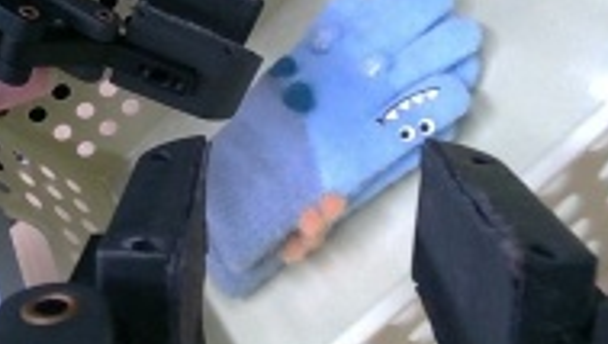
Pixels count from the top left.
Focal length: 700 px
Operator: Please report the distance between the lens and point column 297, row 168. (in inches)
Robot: about 10.0 in
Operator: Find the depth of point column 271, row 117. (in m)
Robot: about 0.270 m
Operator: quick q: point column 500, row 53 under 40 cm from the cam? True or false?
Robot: true
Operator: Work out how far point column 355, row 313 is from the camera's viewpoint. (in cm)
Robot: about 24.7 cm
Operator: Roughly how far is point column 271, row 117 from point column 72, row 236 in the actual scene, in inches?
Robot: about 3.8 in
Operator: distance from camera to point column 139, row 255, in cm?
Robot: about 7.0 cm
